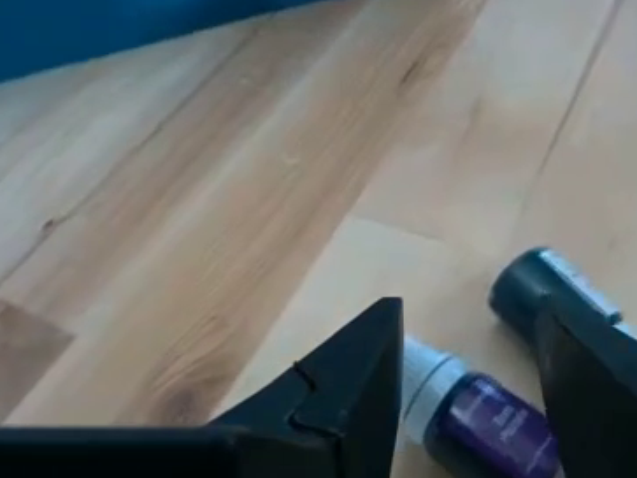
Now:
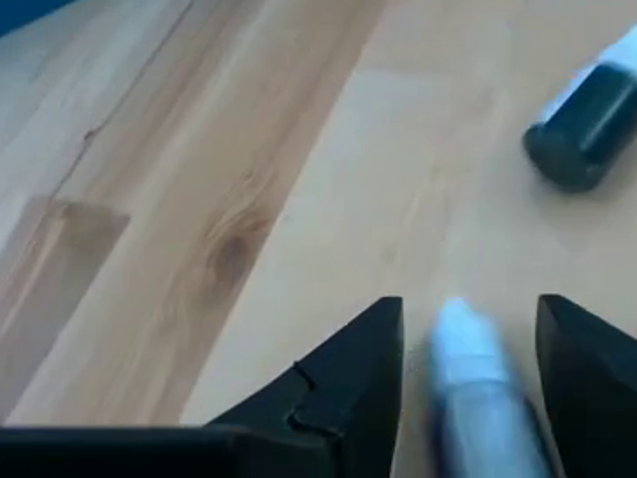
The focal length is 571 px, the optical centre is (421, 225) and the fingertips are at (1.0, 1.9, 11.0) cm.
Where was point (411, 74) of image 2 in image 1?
[409, 232]
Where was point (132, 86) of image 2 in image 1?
[109, 177]
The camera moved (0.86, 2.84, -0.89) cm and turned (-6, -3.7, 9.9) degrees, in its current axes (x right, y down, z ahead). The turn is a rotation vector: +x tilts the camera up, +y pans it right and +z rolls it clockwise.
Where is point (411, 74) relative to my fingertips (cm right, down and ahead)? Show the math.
In image 1: (409, 232)
Lens distortion: small
With the camera's turn undone = (409, 232) rotated by (6, 3.7, -9.9) degrees = (442, 171)
Shift in y = 171 - 74 = 97 px
Pixels from centre = 171 - 225 = -54 px
Depth = (focal length * move down - pixels from centre * move ahead) / shift = (571 * 2.84 - (-54) * (-0.89)) / 97 = (1621.64 - 48.06) / 97 = 1573.58 / 97 = 16.2 cm
Right of the camera = (x - centre x) * depth / focal length = (411 - 421) * 16.2 / 571 = -0.3 cm
Down from the camera = (y - centre y) * depth / focal length = (74 - 225) * 16.2 / 571 = -4.3 cm
Offset = (right, down, depth) - fingertips = (-0.3, -4.3, 16.2) - (1.0, 1.9, 11.0) = (-1.3, -6.2, 5.2) cm
Between the fingers? no
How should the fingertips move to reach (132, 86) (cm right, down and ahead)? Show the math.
In image 1: (109, 177)
Lens distortion: small
With the camera's turn undone = (109, 177) rotated by (6, 3.7, -9.9) degrees = (144, 169)
Shift in y = 169 - 86 = 83 px
Pixels from centre = 169 - 225 = -56 px
Depth = (focal length * move down - pixels from centre * move ahead) / shift = (571 * 2.84 - (-56) * (-0.89)) / 83 = (1621.64 - 49.84) / 83 = 1571.8 / 83 = 18.9 cm
Right of the camera = (x - centre x) * depth / focal length = (132 - 421) * 18.9 / 571 = -9.6 cm
Down from the camera = (y - centre y) * depth / focal length = (86 - 225) * 18.9 / 571 = -4.6 cm
Offset = (right, down, depth) - fingertips = (-9.6, -4.6, 18.9) - (1.0, 1.9, 11.0) = (-10.6, -6.5, 7.9) cm
Between the fingers? no
